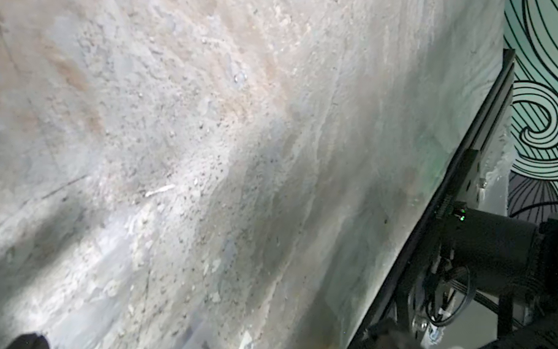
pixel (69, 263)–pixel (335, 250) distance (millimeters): 164
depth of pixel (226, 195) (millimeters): 159
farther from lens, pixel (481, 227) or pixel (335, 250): pixel (481, 227)
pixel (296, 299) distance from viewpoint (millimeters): 218
